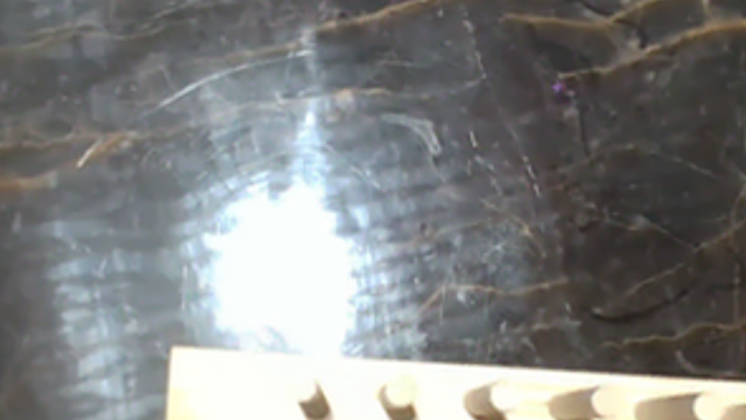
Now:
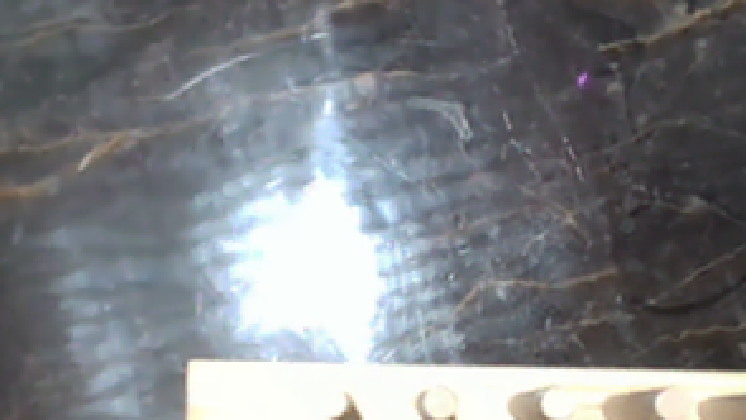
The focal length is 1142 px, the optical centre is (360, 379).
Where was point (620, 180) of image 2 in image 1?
[573, 198]
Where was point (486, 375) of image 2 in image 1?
[444, 371]
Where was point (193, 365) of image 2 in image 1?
[176, 351]
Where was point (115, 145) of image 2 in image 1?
[112, 145]
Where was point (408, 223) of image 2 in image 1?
[379, 229]
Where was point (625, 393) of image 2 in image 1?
[569, 392]
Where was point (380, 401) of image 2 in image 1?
[347, 391]
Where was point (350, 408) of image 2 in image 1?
[318, 394]
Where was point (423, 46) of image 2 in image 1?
[399, 67]
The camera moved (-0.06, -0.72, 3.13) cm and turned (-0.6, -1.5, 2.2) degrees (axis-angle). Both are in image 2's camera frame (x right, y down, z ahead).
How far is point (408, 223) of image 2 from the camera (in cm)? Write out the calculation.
In image 1: (379, 229)
Lens distortion: small
With the camera's turn undone = (379, 229) rotated by (0.6, 1.5, -2.2) degrees = (403, 216)
Shift in y = 216 - 223 = -7 px, too small to triangulate
Depth: about 36.5 cm
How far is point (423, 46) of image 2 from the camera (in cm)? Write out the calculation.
In image 1: (399, 67)
Lens distortion: small
With the camera's turn undone = (399, 67) rotated by (0.6, 1.5, -2.2) degrees = (417, 52)
Shift in x = 417 - 423 = -6 px, too small to triangulate
Depth: about 36.5 cm
